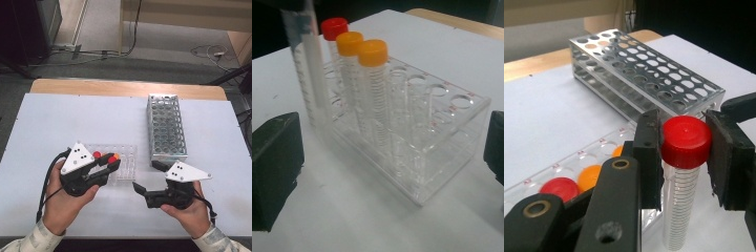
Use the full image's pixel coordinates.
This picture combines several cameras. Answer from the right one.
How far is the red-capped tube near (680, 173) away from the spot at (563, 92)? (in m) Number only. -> 0.339
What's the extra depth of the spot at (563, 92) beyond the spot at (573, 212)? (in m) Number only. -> 0.332
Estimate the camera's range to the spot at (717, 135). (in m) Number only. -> 0.089
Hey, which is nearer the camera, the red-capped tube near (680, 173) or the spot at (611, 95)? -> red-capped tube near (680, 173)
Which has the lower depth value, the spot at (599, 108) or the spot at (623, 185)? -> spot at (623, 185)
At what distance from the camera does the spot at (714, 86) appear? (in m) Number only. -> 0.309
